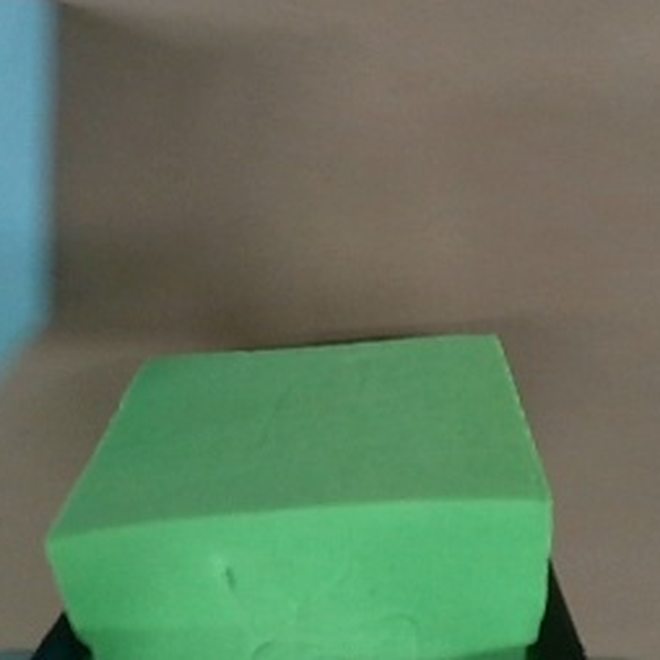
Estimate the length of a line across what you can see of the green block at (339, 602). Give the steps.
Actual size ~ 5.9 cm
Edges: (63, 602), (544, 602)
Size in the image = 544 - 63 = 481 px
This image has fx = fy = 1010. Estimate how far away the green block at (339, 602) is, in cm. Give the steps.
Distance from the camera = focal length * actual size / size in the image = 1010 * 5.9 / 481 = 12.4 cm
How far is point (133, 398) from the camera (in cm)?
15.6
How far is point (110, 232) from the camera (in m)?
0.185
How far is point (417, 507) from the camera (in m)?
0.123
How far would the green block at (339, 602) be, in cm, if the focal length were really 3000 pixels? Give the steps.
Distance from the camera = focal length * actual size / size in the image = 3000 * 5.9 / 481 = 36.8 cm
